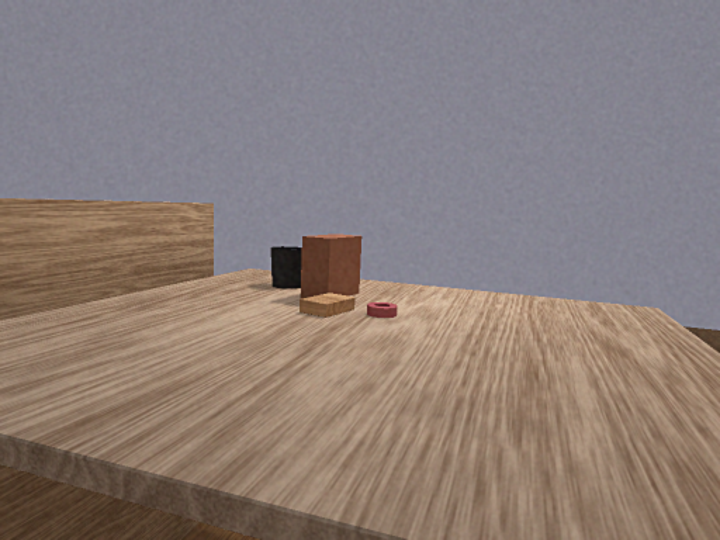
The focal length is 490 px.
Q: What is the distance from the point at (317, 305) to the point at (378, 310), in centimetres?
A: 11.7 centimetres
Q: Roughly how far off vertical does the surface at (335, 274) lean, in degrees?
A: 0 degrees
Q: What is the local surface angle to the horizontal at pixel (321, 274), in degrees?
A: 90 degrees
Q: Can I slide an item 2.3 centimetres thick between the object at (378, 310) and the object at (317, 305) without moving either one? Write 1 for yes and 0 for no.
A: 1
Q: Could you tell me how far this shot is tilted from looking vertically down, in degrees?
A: 82 degrees
